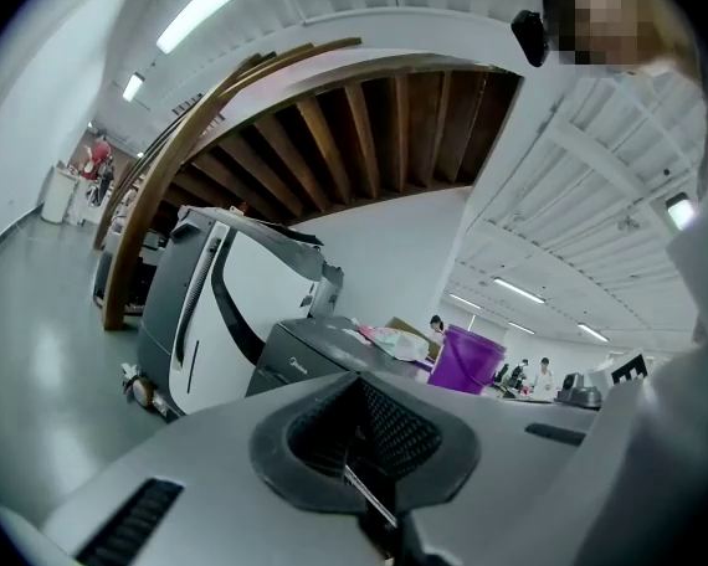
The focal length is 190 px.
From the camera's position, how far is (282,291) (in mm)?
640

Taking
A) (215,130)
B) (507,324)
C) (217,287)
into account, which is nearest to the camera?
(217,287)

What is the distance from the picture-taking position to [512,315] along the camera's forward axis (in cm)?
369.2

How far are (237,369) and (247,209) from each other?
141.5 cm

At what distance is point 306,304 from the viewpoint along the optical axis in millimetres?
825

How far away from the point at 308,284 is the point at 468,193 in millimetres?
1879

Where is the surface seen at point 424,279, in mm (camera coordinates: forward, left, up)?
(1655, -641, 27)

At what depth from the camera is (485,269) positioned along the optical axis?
3.20m

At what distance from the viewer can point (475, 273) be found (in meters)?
3.44

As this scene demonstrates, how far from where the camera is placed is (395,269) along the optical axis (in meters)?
1.69

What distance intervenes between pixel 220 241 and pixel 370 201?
1535mm

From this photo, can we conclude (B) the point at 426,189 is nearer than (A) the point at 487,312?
Yes

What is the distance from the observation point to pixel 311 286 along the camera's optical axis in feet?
2.68

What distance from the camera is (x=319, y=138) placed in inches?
40.72

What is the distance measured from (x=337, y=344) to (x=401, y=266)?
1.35 meters

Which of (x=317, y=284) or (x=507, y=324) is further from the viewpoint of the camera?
(x=507, y=324)

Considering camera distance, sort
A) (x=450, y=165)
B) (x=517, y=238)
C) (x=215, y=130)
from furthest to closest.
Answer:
(x=517, y=238), (x=450, y=165), (x=215, y=130)

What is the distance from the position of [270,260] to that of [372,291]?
118.7 cm

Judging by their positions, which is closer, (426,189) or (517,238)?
(426,189)

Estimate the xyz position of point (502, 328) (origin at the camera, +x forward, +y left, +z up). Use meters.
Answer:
(4.043, -3.814, -1.188)

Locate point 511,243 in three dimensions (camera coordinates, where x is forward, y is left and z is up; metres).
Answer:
(2.028, -2.077, 0.508)

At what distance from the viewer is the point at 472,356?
372 mm

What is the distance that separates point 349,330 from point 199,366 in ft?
1.88
